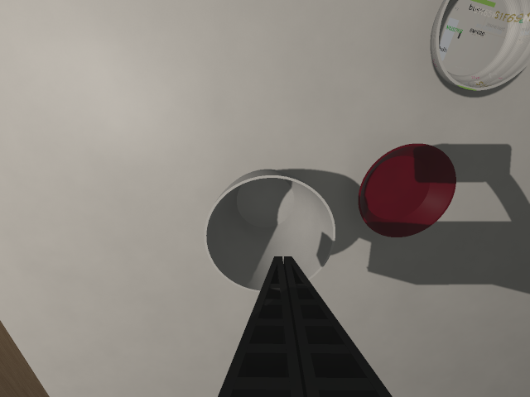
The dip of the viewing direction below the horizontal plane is 71°.
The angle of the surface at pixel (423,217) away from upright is 35°.
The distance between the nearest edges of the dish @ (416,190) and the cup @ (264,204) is 5.1 cm.
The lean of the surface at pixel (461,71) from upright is 87°.
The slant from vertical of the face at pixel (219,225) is 9°.
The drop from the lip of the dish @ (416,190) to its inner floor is 1.6 cm.
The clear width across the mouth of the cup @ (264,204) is 8.4 cm.
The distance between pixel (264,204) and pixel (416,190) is 15.4 cm.
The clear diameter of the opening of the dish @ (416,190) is 8.9 cm.
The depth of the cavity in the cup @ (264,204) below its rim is 7.7 cm.
